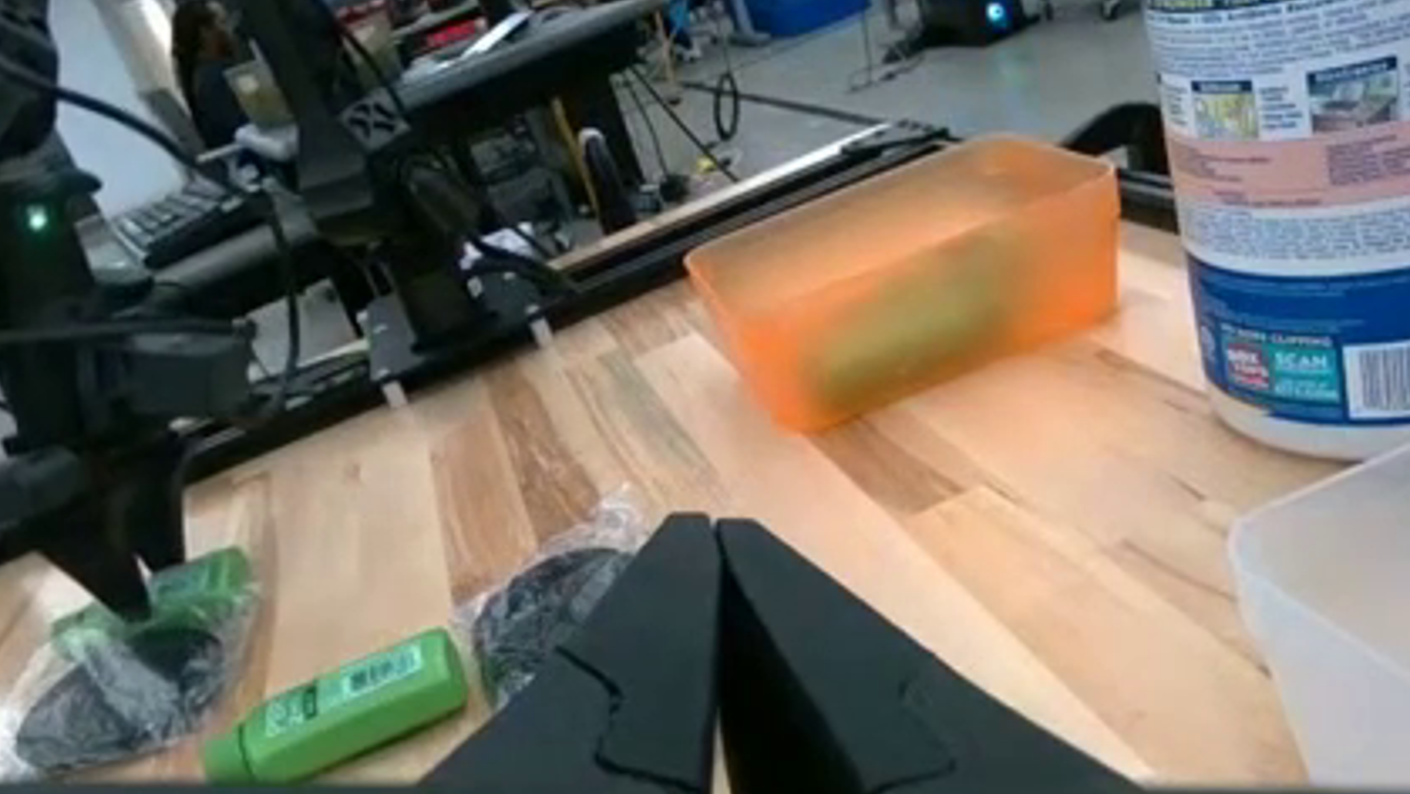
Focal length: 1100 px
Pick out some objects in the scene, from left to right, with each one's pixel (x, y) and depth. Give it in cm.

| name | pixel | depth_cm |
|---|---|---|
| black item in plastic bag | [79, 721] | 47.3 |
| green marker | [371, 701] | 39.0 |
| orange plastic container | [873, 294] | 47.3 |

